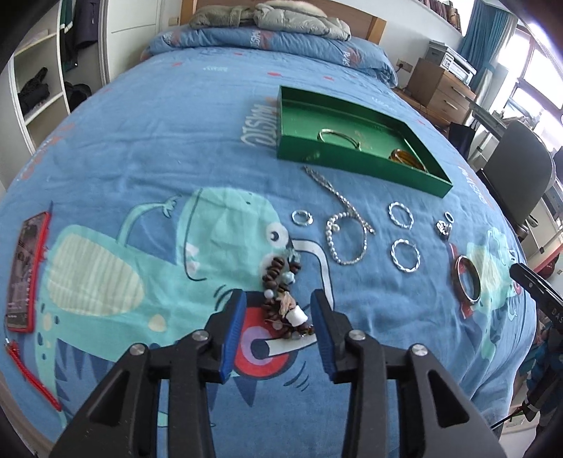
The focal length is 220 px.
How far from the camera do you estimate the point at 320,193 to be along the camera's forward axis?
9.29 inches

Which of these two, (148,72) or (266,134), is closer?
(266,134)

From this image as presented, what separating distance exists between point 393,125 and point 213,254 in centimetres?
47.3

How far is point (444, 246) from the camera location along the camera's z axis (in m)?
0.23

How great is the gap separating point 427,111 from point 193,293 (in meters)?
2.00

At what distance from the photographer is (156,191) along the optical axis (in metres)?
0.20

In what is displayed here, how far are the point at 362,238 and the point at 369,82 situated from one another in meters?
1.05

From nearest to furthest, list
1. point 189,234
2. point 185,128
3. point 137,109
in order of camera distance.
point 189,234 < point 185,128 < point 137,109

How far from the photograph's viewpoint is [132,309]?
14.0cm

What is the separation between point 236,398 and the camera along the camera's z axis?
123 millimetres

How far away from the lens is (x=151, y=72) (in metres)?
0.47

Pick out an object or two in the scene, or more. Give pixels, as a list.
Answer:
- red case (25, 271)
- beaded silver necklace (347, 233)
- brown beaded bracelet (278, 273)

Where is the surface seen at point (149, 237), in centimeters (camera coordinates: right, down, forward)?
(-12.0, 0.0, 17.5)

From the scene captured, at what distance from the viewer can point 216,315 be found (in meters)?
0.09

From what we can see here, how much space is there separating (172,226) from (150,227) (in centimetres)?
2.4

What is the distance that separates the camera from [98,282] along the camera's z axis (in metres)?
0.14

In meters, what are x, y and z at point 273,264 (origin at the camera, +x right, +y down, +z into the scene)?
(-0.004, 0.022, 0.180)

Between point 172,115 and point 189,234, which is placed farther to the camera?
point 172,115
